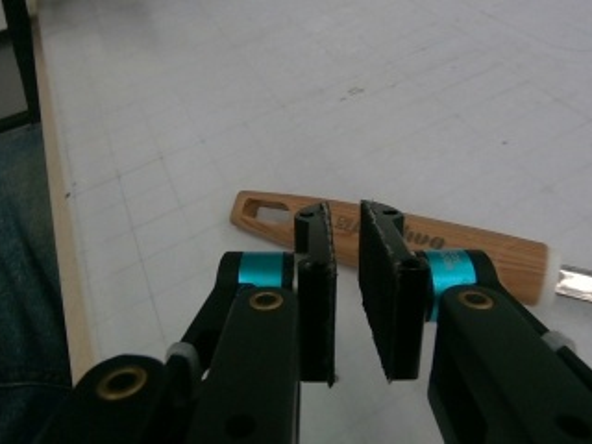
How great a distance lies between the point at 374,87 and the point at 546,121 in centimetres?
8.8

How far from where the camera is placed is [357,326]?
14.0 cm

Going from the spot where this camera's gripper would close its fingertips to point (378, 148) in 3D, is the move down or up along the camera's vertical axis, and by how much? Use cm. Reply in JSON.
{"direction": "up", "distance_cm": 4.4}

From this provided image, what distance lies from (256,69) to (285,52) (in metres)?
0.024

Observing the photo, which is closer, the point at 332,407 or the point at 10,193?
the point at 332,407

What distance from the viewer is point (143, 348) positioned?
151 millimetres

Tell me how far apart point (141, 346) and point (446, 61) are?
0.216 m

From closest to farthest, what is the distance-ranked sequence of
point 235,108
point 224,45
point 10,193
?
point 235,108 → point 224,45 → point 10,193

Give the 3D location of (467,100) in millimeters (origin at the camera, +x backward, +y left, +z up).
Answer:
(-208, -90, 63)

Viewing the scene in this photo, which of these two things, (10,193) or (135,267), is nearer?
(135,267)

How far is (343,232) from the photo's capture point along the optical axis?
14.8cm

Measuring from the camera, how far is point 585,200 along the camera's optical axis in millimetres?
162

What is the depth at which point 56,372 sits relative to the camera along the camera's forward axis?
0.881 feet

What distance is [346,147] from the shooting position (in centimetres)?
19.8

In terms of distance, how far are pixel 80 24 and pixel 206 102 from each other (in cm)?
18.0

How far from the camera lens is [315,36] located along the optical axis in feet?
0.868

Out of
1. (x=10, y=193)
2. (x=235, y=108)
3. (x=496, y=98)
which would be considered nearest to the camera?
(x=496, y=98)

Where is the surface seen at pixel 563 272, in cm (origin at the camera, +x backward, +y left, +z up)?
(-13.4, -9.1, -1.7)

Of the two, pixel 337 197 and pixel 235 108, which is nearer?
pixel 337 197

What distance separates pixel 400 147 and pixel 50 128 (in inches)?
8.32

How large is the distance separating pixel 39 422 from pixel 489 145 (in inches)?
11.82

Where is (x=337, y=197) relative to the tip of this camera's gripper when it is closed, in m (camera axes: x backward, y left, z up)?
(-0.068, -0.008, 0.020)

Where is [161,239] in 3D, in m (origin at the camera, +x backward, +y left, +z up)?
(-0.181, 0.060, -0.008)

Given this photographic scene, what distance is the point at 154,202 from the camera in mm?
195

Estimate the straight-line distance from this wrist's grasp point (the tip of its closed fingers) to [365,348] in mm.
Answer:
43

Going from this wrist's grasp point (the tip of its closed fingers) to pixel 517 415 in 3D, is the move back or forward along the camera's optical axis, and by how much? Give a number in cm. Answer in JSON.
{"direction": "back", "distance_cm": 6.8}

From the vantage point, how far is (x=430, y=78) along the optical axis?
22.3 cm
